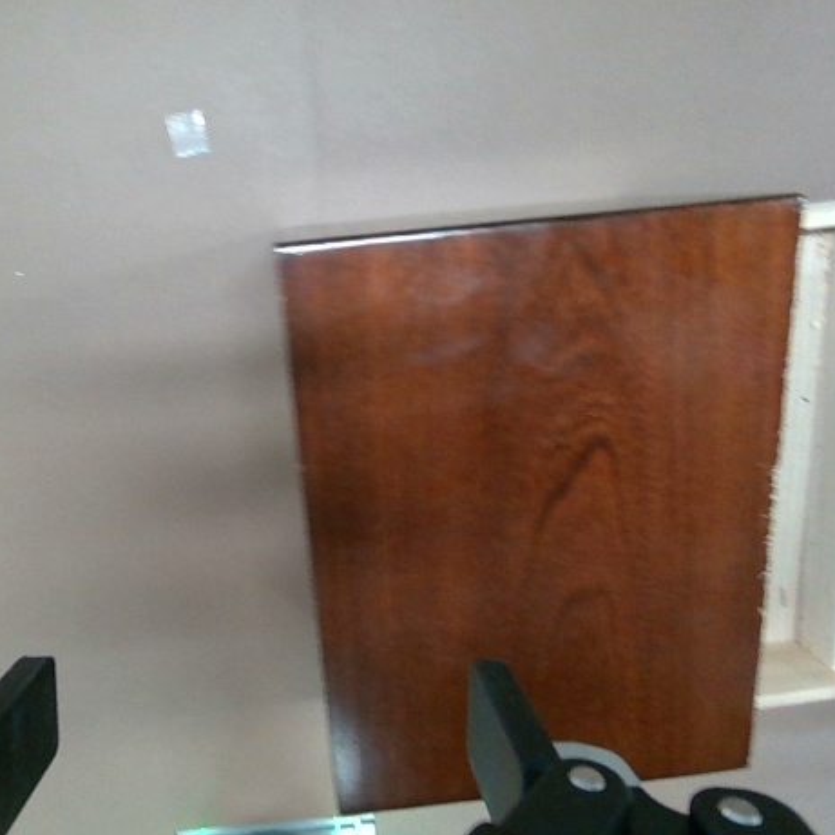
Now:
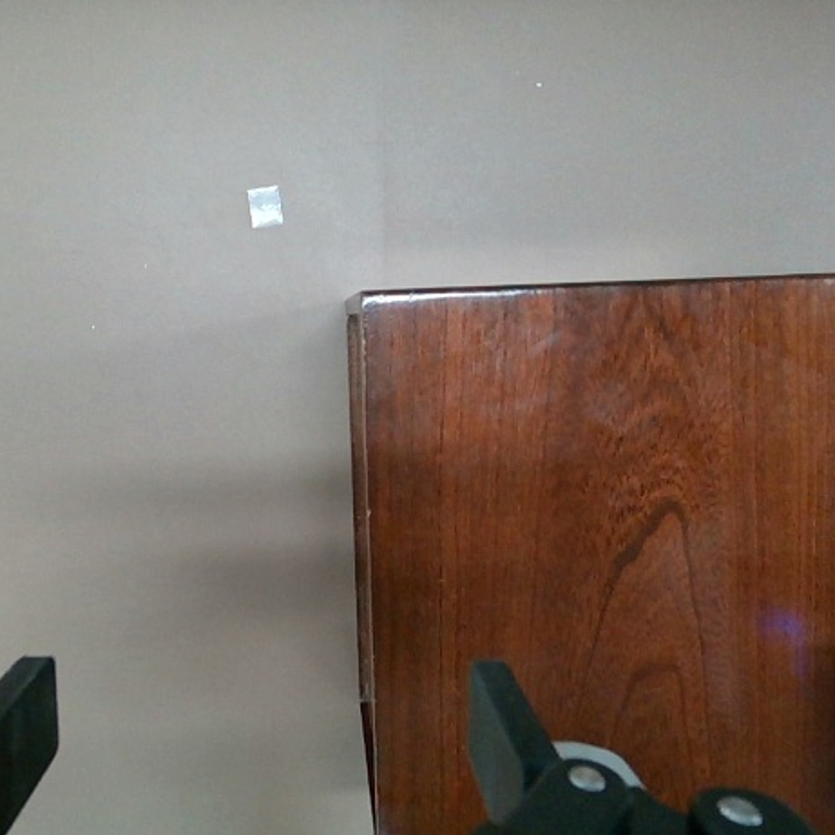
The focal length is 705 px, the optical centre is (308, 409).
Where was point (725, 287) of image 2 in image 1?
[653, 217]
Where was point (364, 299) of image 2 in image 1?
[279, 251]
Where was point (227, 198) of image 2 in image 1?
[145, 126]
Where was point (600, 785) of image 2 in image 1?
on the gripper
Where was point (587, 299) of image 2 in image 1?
[511, 239]
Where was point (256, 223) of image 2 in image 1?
[179, 152]
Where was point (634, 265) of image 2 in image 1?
[578, 175]
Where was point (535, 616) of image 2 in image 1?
[469, 554]
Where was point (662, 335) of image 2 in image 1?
[588, 272]
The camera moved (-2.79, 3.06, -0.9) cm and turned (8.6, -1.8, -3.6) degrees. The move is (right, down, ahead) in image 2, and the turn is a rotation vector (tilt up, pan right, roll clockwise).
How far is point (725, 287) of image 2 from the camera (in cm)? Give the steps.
Same point in image 1: (653, 217)
Lens distortion: small
Without the rotation = (653, 217) rotated by (-8.6, 1.8, 3.6) degrees = (679, 347)
Shift in y = 347 - 287 = 60 px
Pixels from centre = 347 - 409 = -62 px
Depth = (focal length × move down - pixels from centre × move ahead) / shift = (705 × 3.06 - (-62) × (-0.9)) / 60 = (2157.3 - 55.8) / 60 = 2101.5 / 60 = 35.0 cm
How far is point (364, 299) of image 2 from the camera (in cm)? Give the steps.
Same point in image 1: (279, 251)
Lens distortion: small
Without the rotation = (279, 251) rotated by (-8.6, 1.8, 3.6) degrees = (308, 359)
Shift in y = 359 - 299 = 60 px
Pixels from centre = 359 - 409 = -50 px
Depth = (focal length × move down - pixels from centre × move ahead) / shift = (705 × 3.06 - (-50) × (-0.9)) / 60 = (2157.3 - 45) / 60 = 2112.3 / 60 = 35.2 cm
